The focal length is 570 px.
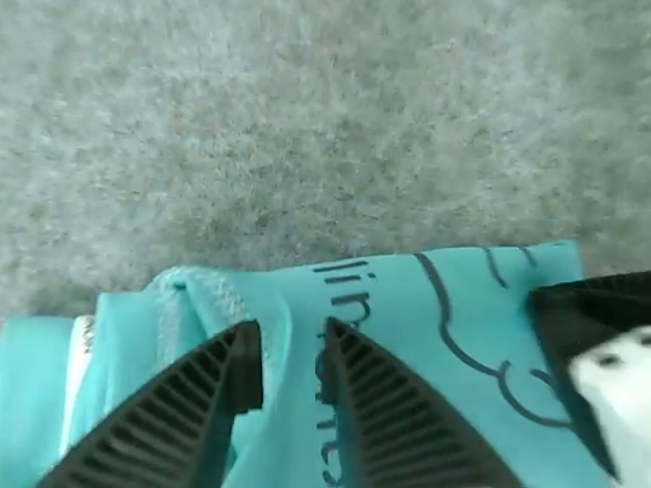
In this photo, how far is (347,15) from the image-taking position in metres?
0.197

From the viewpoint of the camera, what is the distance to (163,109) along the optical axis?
18.4 cm

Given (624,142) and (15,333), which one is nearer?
(15,333)

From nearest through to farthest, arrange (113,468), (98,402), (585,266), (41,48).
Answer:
(113,468), (98,402), (41,48), (585,266)

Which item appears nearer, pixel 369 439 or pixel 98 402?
pixel 369 439

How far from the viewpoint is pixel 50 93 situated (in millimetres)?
178

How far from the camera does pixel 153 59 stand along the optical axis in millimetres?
185

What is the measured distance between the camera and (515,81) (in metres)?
0.206

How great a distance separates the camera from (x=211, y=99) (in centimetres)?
18.7

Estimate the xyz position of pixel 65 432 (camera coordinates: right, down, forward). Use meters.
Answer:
(-0.066, 0.048, 0.144)

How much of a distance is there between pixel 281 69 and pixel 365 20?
3.4 centimetres

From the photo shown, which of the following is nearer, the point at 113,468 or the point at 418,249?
the point at 113,468

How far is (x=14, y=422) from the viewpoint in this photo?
14.2 centimetres

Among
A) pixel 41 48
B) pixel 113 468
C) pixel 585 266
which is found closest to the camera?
pixel 113 468

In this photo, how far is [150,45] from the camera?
18.5 cm

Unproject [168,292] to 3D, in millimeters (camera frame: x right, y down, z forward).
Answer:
(-43, 13, 154)

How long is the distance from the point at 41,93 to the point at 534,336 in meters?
0.172

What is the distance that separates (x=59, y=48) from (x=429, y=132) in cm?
12.4

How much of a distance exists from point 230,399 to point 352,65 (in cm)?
12.6

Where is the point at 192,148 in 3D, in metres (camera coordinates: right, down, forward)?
(-0.043, -0.031, 0.184)

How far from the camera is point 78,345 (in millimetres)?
150

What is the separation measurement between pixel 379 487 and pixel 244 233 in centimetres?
11.4

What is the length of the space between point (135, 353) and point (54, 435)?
28 millimetres
